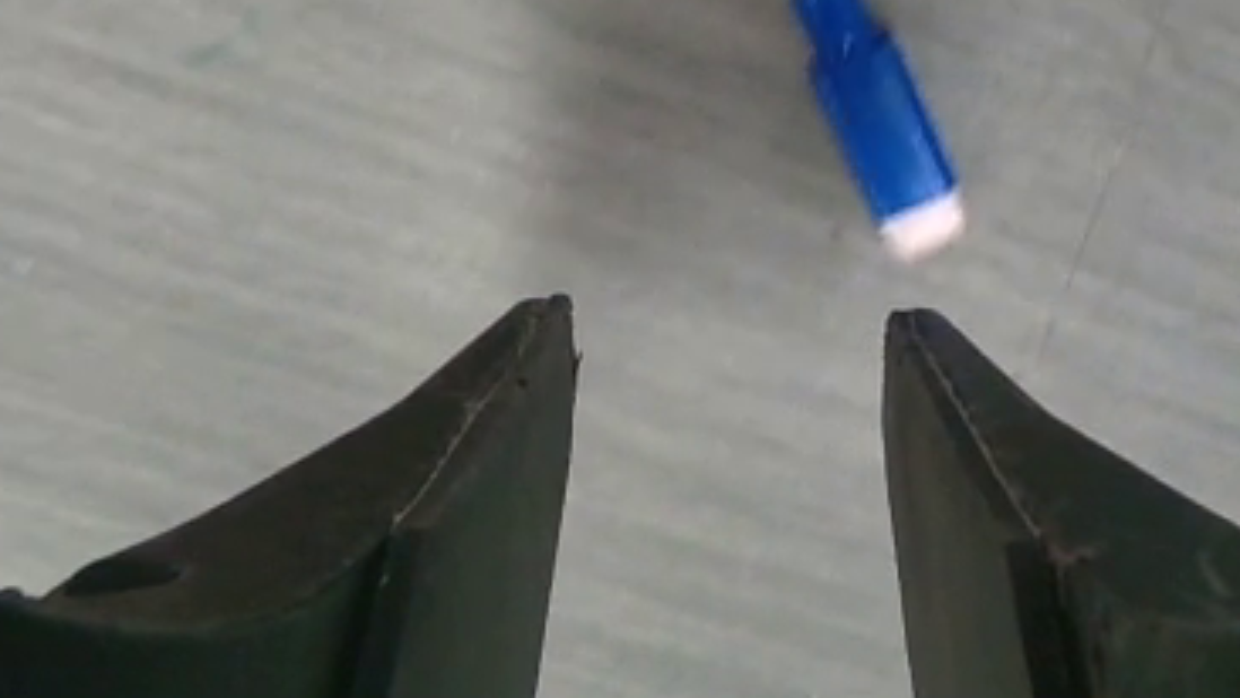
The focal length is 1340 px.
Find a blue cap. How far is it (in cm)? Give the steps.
Pixel: (872, 103)
Endpoints: (823, 115), (909, 75)
Size in pixels = sqrt((909 - 823)**2 + (115 - 75)**2) = 95 px
True size ~ 1.3 cm
Distance = focal length * true size / size in pixels = 1340 * 1.3 / 95 = 18.3 cm
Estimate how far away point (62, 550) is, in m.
0.211
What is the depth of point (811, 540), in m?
0.211
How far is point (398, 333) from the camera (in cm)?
20.0
